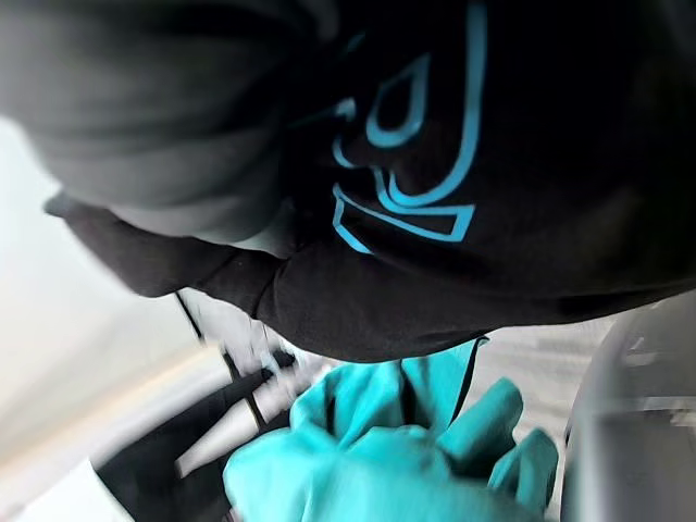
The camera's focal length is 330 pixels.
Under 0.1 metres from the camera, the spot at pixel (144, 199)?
yes
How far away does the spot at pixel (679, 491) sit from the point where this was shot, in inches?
approximately 6.3 inches
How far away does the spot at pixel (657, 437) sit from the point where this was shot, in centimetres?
approximately 18.0 centimetres
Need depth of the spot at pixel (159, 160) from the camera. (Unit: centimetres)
approximately 6.0 centimetres
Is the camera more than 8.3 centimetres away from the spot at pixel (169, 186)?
no
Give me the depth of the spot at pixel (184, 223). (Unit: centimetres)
approximately 7.8 centimetres
